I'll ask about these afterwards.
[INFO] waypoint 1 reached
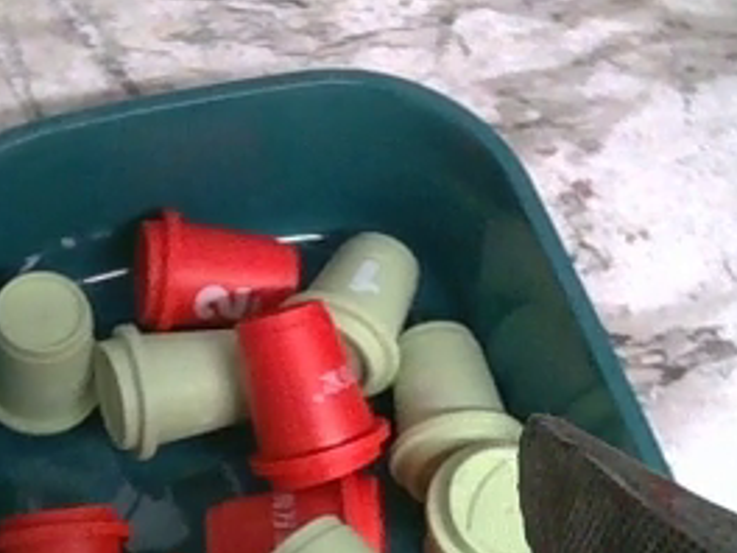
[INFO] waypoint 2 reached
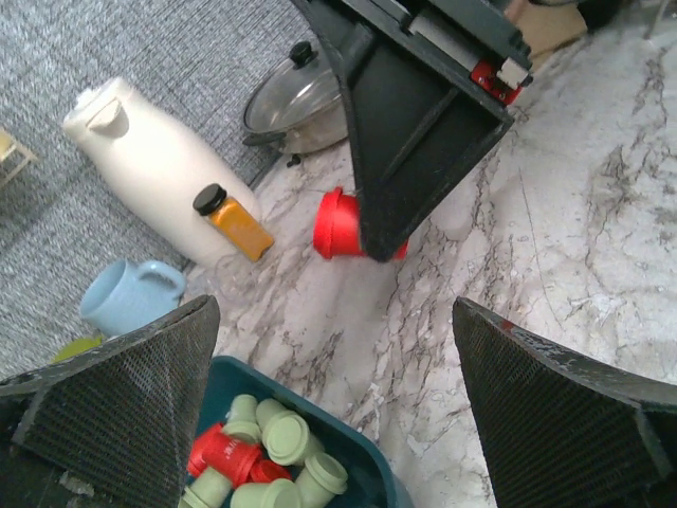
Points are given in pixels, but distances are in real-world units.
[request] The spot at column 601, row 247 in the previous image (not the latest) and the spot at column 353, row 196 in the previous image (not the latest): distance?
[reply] Estimated: 3.4 inches.
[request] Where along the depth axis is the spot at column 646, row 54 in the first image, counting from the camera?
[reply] I'd say 16.0 inches.
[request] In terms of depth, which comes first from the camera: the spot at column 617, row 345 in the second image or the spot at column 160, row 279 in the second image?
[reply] Pretty sure it's the spot at column 617, row 345 in the second image.
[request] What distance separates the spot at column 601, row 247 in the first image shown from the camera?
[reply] 14.3 inches.
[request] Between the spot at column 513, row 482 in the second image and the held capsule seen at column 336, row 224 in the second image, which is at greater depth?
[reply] It would be the held capsule seen at column 336, row 224 in the second image.
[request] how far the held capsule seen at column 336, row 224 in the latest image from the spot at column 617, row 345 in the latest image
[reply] It comes to 8.8 inches.
